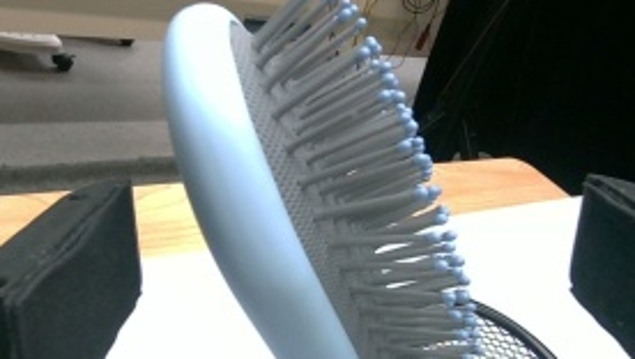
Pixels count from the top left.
**Question:** Checking: how far is the brush at (277, 215) from my camera right now? Give it in cm. Just the number.
**Answer:** 8

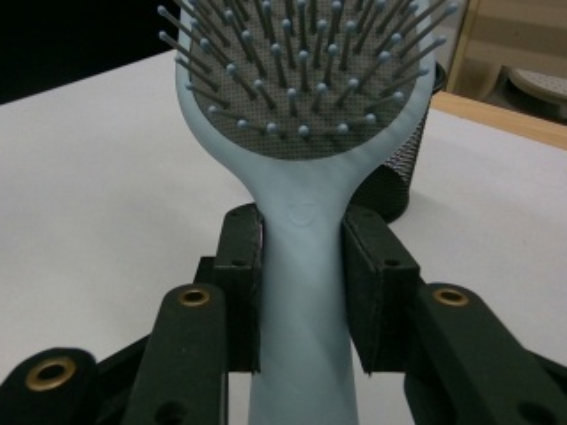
**Question:** Checking: how far is pixel (31, 126) from my camera right now? Give it in cm. Just the number.
**Answer:** 39

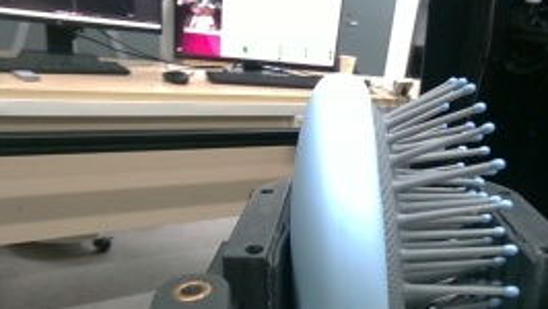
**Question:** Checking: how far is pixel (489, 104) from my camera right now? Give it in cm. Just the number.
**Answer:** 135

